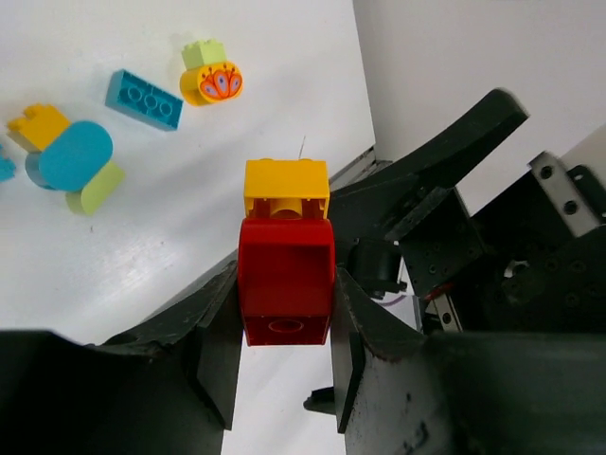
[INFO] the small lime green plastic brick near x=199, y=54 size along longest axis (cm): 4.2
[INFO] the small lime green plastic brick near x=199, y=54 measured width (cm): 2.3
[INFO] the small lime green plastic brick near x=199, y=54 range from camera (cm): 37.5
